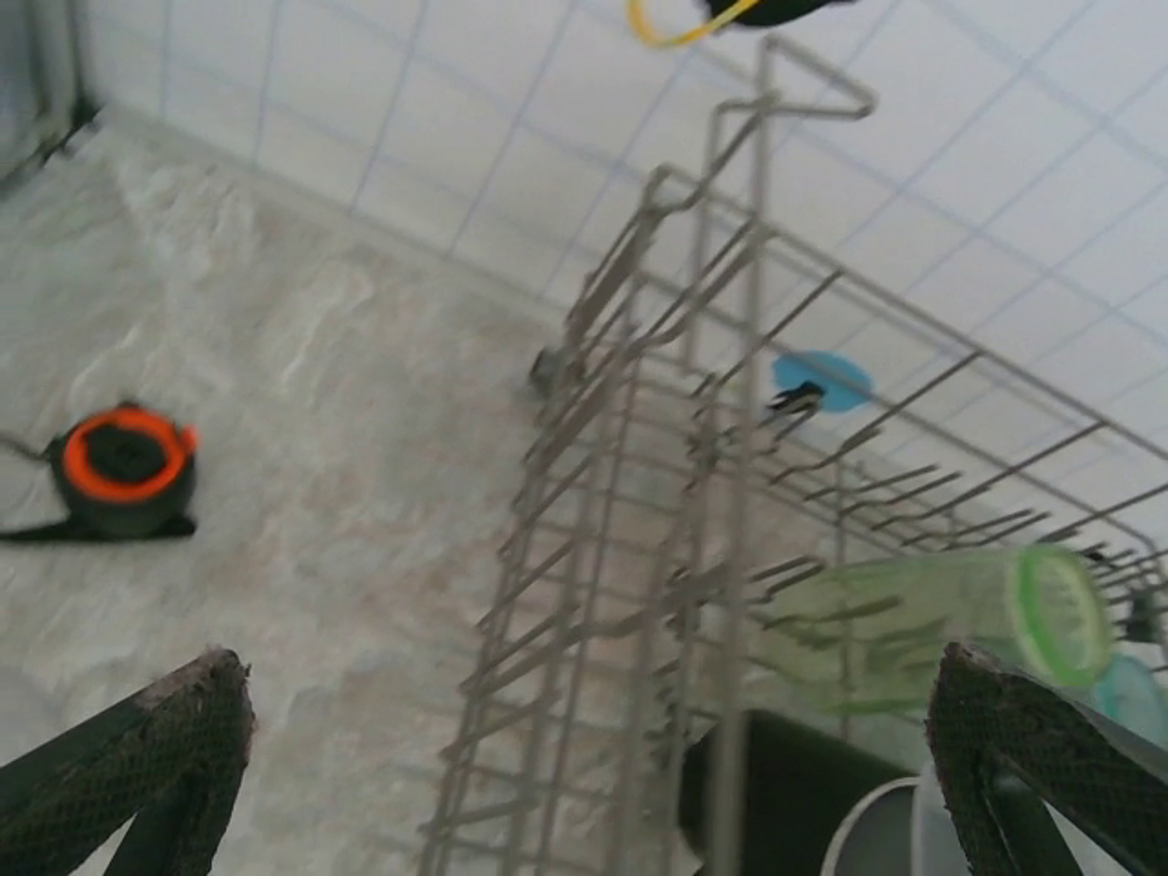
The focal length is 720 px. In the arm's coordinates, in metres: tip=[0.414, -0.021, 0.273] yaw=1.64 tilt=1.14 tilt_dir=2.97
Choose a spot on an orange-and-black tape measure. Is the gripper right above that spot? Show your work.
Orange-and-black tape measure: pixel (119, 471)
Spot straight below the gripper: (302, 852)
Offset right in the picture ≈ -0.109 m
Offset up in the picture ≈ 0.136 m
Picture right, in the arm's axes = (cos(yaw), sin(yaw)) = (cos(1.64), sin(1.64)) = (-0.069, 0.998)
Picture up, in the arm's axes = (-sin(yaw), cos(yaw)) = (-0.998, -0.069)
Move = offset right × picture right + offset up × picture up = -0.109 × (-0.069, 0.998) + 0.136 × (-0.998, -0.069) = (-0.128, -0.118) m
Goal = tip + move = (0.414, -0.021) + (-0.128, -0.118) = (0.286, -0.139) m
Length of the move = √((-0.128)² + (-0.118)²) = 0.174 m
Lined up (within 0.02 m)? 0.174 ≥ 0.02, so no
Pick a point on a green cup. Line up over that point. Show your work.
Green cup: pixel (913, 621)
Spot straight below the gripper: (302, 852)
Offset right in the picture ≈ 0.235 m
Offset up in the picture ≈ 0.090 m
Picture right, in the arm's axes = (cos(yaw), sin(yaw)) = (cos(1.64), sin(1.64)) = (-0.069, 0.998)
Picture up, in the arm's axes = (-sin(yaw), cos(yaw)) = (-0.998, -0.069)
Move = offset right × picture right + offset up × picture up = 0.235 × (-0.069, 0.998) + 0.090 × (-0.998, -0.069) = (-0.106, 0.228) m
Goal = tip + move = (0.414, -0.021) + (-0.106, 0.228) = (0.308, 0.207) m
Length of the move = √((-0.106)² + 0.228²) = 0.251 m
Already lined up (within 0.02 m)? 0.251 ≥ 0.02, so no
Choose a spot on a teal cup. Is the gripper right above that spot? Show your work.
Teal cup: pixel (1132, 703)
Spot straight below the gripper: (302, 852)
Offset right in the picture ≈ 0.377 m
Offset up in the picture ≈ 0.067 m
Picture right, in the arm's axes = (cos(yaw), sin(yaw)) = (cos(1.64), sin(1.64)) = (-0.069, 0.998)
Picture up, in the arm's axes = (-sin(yaw), cos(yaw)) = (-0.998, -0.069)
Move = offset right × picture right + offset up × picture up = 0.377 × (-0.069, 0.998) + 0.067 × (-0.998, -0.069) = (-0.093, 0.372) m
Goal = tip + move = (0.414, -0.021) + (-0.093, 0.372) = (0.321, 0.351) m
Length of the move = √((-0.093)² + 0.372²) = 0.383 m
Lined up (within 0.02 m)? 0.383 ≥ 0.02, so no
